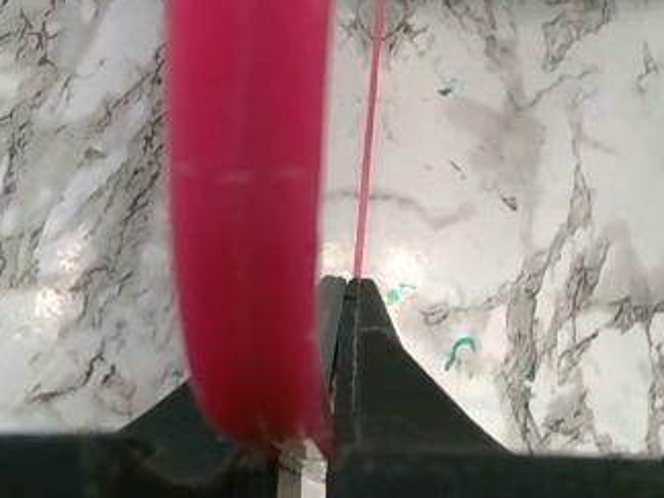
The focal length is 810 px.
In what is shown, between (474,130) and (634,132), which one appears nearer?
(474,130)

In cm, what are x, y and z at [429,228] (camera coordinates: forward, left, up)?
(35.0, -4.3, 0.9)

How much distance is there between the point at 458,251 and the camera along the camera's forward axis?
13.85 inches

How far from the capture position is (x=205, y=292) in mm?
63

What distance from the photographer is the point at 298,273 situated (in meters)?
0.063

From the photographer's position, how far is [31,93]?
308mm

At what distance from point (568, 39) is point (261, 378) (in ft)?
1.268

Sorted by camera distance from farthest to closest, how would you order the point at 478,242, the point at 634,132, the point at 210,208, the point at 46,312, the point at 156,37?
1. the point at 634,132
2. the point at 478,242
3. the point at 156,37
4. the point at 46,312
5. the point at 210,208

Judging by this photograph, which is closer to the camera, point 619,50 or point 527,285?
point 527,285

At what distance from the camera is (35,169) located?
11.84 inches

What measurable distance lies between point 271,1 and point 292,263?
0.020 meters

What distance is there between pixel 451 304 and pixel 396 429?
0.867 feet

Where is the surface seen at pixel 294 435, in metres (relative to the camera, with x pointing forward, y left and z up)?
(0.073, 0.003, -0.017)

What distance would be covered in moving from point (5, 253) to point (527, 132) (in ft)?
0.783

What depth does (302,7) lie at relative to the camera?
56 millimetres

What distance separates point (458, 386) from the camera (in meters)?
0.333

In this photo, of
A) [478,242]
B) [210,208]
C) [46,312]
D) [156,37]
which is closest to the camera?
[210,208]

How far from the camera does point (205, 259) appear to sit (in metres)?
0.061

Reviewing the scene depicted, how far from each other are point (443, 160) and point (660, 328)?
132 millimetres

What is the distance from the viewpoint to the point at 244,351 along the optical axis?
66 millimetres

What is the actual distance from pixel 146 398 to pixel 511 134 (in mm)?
206

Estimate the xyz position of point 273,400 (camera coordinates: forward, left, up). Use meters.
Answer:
(0.069, 0.005, -0.013)

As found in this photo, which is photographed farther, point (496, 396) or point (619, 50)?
point (619, 50)
